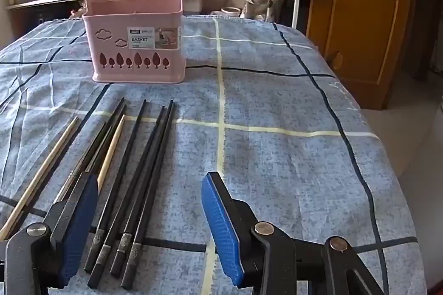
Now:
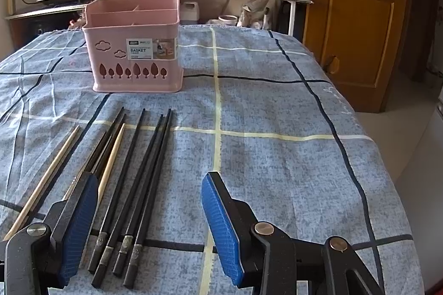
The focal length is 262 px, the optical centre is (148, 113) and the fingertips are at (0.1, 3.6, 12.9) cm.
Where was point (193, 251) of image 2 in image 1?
[194, 252]
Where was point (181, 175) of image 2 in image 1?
[183, 170]
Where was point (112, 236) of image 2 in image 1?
[110, 233]
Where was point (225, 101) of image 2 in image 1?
[229, 93]
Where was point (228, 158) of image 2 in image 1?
[232, 153]
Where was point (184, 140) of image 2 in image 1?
[186, 133]
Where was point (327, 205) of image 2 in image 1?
[333, 204]
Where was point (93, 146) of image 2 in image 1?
[91, 137]
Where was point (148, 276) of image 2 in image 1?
[147, 277]
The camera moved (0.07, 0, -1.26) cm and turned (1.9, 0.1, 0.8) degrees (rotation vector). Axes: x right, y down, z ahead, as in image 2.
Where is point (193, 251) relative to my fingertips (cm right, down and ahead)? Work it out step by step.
Match in image 1: (194, 252)
Lens distortion: too large to triangulate
Depth ≈ 18.7 cm
Right of the camera ≈ 3.6 cm
Down from the camera ≈ 11.1 cm
From the fingertips = (right, down, depth) - fingertips = (3.6, 11.1, 18.7) - (0.1, 3.6, 12.9) = (3.5, 7.5, 5.8) cm
Between the fingers? no
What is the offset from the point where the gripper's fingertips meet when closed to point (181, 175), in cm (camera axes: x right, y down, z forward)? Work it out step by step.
Match in image 1: (183, 170)
Lens distortion: small
Without the rotation = (183, 170) rotated by (-1.9, -0.1, -0.8) degrees = (184, 179)
Disparity in y = 179 - 175 = 4 px, too small to triangulate
Depth ≈ 26.0 cm
Right of the camera ≈ 3.4 cm
Down from the camera ≈ 6.3 cm
From the fingertips = (right, down, depth) - fingertips = (3.4, 6.3, 26.0) - (0.1, 3.6, 12.9) = (3.3, 2.7, 13.1) cm
Between the fingers? no
